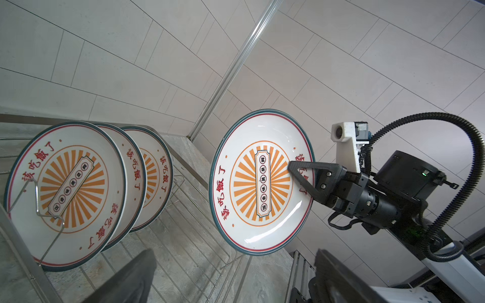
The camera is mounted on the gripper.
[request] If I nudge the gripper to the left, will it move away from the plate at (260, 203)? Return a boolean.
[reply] true
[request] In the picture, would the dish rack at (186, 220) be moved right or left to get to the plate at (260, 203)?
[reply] right
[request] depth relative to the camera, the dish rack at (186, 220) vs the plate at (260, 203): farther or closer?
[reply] farther
